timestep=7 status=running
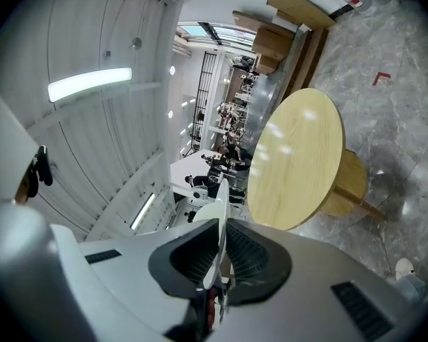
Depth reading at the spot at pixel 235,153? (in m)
2.74

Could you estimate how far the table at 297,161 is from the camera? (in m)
0.28

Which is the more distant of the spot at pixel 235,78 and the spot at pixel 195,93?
spot at pixel 195,93

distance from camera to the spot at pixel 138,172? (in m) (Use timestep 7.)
2.54

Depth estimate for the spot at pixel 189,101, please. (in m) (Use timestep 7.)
6.30

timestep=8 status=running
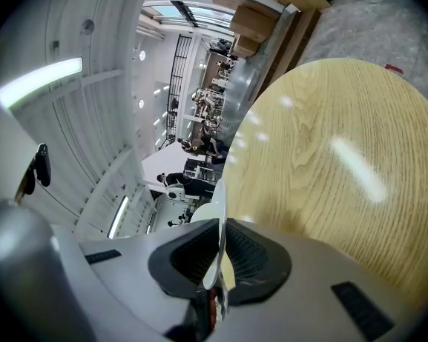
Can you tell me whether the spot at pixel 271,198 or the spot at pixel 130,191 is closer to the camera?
spot at pixel 271,198

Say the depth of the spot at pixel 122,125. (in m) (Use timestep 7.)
1.66

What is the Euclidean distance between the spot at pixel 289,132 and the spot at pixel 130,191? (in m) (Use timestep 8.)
4.34

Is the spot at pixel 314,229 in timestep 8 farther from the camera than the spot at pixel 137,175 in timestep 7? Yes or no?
no

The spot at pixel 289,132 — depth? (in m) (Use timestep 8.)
0.16

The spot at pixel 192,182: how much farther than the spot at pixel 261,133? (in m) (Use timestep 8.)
2.36

